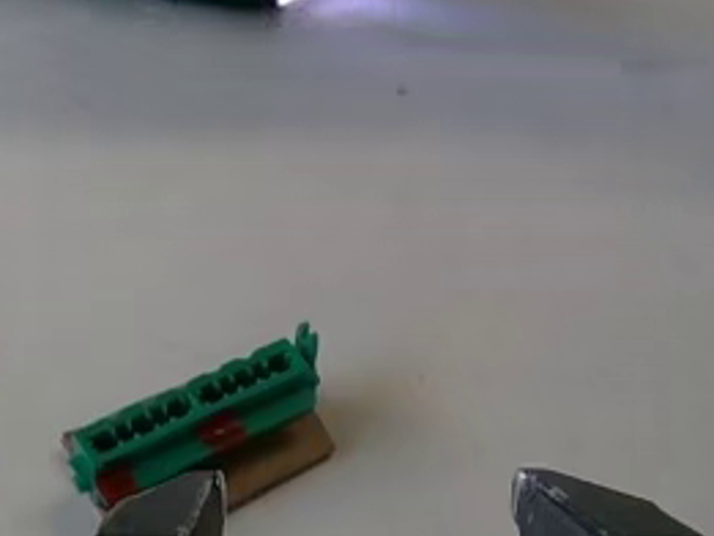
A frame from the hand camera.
1. Estimate how far from the lens the spot at (45, 321) is. Answer in m. A rough figure will do. Answer in JSON.
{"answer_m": 0.22}
2. Please compare the spot at (556, 12) and the spot at (367, 501) and say which is nearer to the camera. Answer in JSON.
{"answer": "spot at (367, 501)"}
3. How far does the camera sit from the spot at (25, 299)? Answer in m. A rough figure will do. Answer in JSON.
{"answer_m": 0.22}
4. How far are the spot at (556, 12) and the spot at (239, 176) from each other? Answer in m. A rough figure will do. Answer in JSON.
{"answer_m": 0.11}
5. Give me the difference in range between the spot at (239, 176) and the spot at (157, 427), the first being farther. Answer in m. A rough figure will do. Answer in JSON.
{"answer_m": 0.07}
6. distance camera the spot at (184, 50)
Answer in m. A rough figure will do. Answer in JSON.
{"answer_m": 0.28}
